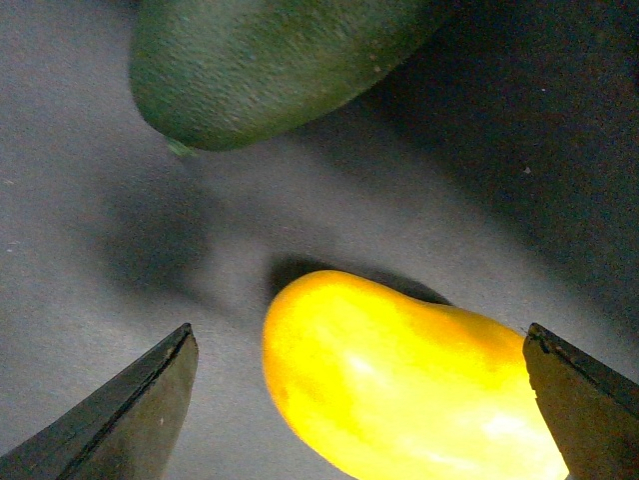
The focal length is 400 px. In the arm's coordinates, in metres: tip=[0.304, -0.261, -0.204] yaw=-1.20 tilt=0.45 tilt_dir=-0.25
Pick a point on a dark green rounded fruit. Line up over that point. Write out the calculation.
Dark green rounded fruit: at (270, 61)
Going straight down, the gripper lands at: (343, 325)
Offset right in the image ≈ -0.022 m
Offset up in the image ≈ 0.061 m
Image right, in the arm's axes = (cos(yaw), sin(yaw)) = (cos(-1.20), sin(-1.20)) = (0.362, -0.932)
Image up, in the arm's axes = (-sin(yaw), cos(yaw)) = (0.932, 0.362)
Move = offset right · image right + offset up · image up = -0.022 · (0.362, -0.932) + 0.061 · (0.932, 0.362) = (0.049, 0.043) m
Goal = tip + move = (0.304, -0.261) + (0.049, 0.043) = (0.353, -0.218) m
Length of the move = √(0.049² + 0.043²) = 0.065 m
Lined up to begin with (within 0.02 m)? 0.065 ≥ 0.02, so no
